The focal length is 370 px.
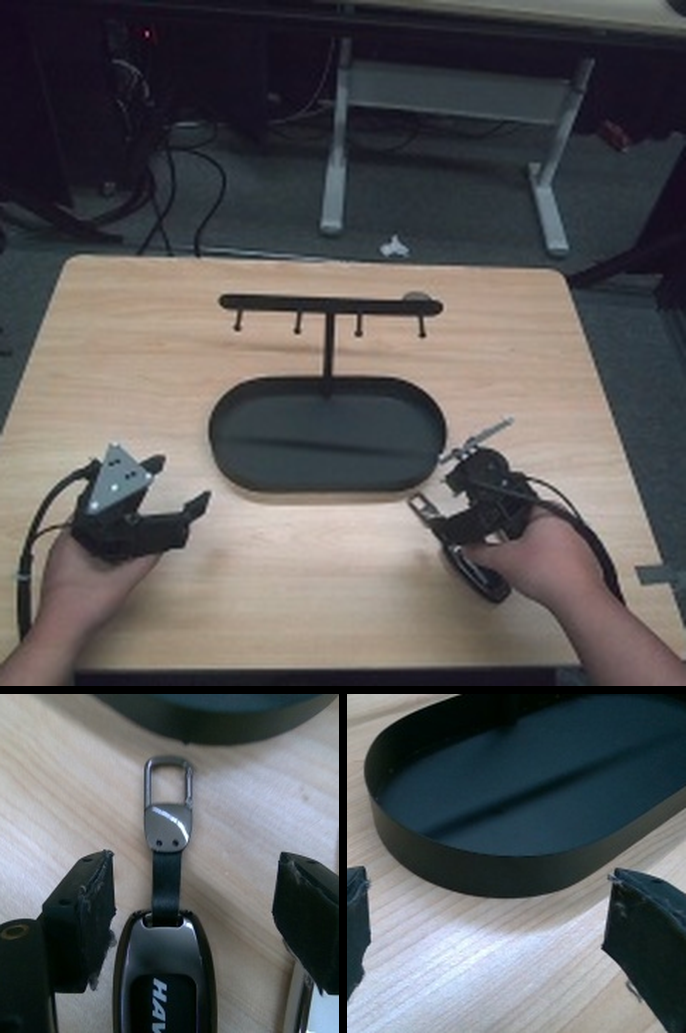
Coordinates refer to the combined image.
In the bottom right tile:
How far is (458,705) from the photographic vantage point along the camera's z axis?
26.1 centimetres

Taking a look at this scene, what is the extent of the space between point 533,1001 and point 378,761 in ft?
0.533

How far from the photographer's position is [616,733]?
0.303 m

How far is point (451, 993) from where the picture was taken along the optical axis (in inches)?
5.85

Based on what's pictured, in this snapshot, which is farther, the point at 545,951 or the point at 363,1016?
the point at 545,951

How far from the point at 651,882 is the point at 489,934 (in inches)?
3.60

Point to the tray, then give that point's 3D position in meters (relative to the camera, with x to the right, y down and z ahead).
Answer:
[500,867], at (-0.008, 0.002, 0.167)

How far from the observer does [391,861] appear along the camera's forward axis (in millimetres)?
191

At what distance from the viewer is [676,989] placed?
0.261ft

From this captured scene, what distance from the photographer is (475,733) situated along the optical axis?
0.917 ft

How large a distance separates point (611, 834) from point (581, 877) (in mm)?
27

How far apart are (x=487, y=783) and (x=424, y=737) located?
5.8 centimetres

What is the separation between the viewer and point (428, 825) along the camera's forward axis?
0.210 m

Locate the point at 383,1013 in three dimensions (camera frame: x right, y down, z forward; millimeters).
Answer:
(-52, 59, 138)

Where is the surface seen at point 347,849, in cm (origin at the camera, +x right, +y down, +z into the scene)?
(-9.3, -0.8, 19.2)

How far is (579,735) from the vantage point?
297mm

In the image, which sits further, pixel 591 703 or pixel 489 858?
pixel 591 703

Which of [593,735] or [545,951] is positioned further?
[593,735]
